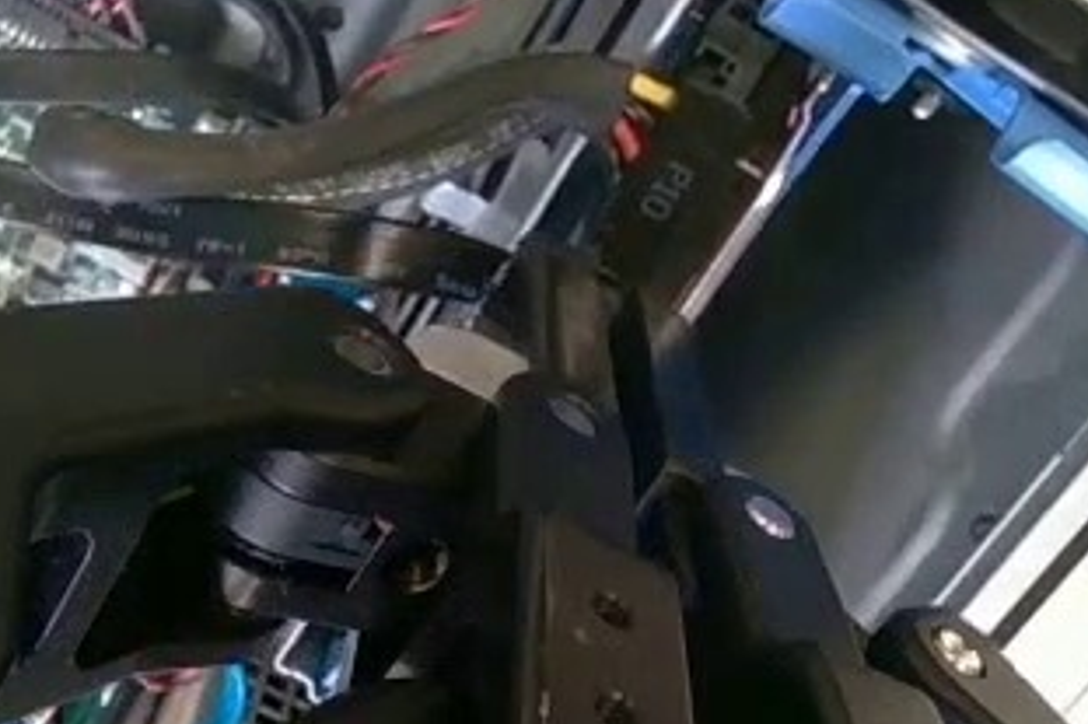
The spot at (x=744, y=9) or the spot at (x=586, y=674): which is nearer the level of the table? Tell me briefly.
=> The spot at (x=744, y=9) is lower.
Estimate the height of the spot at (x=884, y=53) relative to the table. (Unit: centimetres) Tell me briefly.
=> It's 15.1 cm up.
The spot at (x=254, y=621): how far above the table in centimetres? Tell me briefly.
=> Its height is 21.1 cm.
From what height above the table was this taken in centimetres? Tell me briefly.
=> The camera is at 29.9 cm.
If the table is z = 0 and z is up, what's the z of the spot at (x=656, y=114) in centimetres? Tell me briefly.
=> Its height is 14.8 cm.
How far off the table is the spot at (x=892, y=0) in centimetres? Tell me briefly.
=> Its height is 14.6 cm.
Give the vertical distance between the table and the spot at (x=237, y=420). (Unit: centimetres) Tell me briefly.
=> Its height is 21.1 cm.
